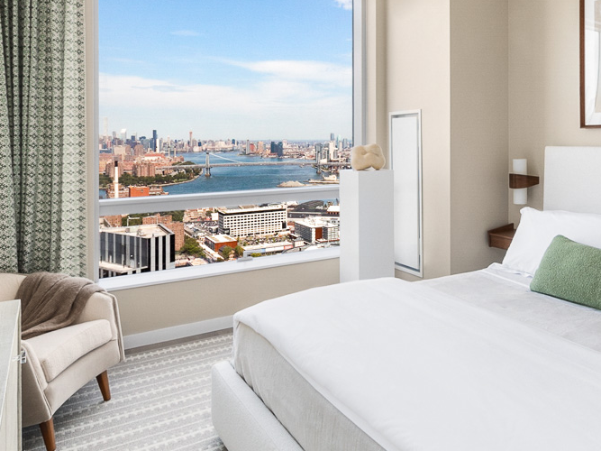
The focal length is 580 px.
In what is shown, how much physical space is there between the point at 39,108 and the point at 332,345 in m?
2.36

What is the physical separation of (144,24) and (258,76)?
76 centimetres

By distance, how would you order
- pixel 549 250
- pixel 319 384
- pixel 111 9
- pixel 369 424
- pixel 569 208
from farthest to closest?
pixel 111 9, pixel 569 208, pixel 549 250, pixel 319 384, pixel 369 424

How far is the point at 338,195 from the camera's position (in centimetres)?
457

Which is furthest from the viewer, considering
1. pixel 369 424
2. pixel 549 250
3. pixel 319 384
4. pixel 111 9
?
pixel 111 9

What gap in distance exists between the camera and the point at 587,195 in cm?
313

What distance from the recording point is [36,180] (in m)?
3.52

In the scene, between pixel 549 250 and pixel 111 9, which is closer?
pixel 549 250

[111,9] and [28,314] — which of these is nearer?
[28,314]

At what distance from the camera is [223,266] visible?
4259mm

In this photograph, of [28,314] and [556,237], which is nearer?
[556,237]

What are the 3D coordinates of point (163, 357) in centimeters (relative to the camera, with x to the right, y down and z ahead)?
(-73, 76, 376)

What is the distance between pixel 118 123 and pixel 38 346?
163 cm

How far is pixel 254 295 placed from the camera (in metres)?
4.23

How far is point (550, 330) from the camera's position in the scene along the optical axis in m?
2.05

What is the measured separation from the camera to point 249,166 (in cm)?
429

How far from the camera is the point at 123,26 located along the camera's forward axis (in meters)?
3.92

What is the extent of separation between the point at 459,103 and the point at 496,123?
0.37m

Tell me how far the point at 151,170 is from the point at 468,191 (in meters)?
2.07

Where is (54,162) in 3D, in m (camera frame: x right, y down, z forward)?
(-1.26, -0.36, 3.55)

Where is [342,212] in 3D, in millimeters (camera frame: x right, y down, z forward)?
(341, -101, 4049)

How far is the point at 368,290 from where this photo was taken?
8.21 ft

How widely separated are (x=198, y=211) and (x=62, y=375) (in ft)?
5.30
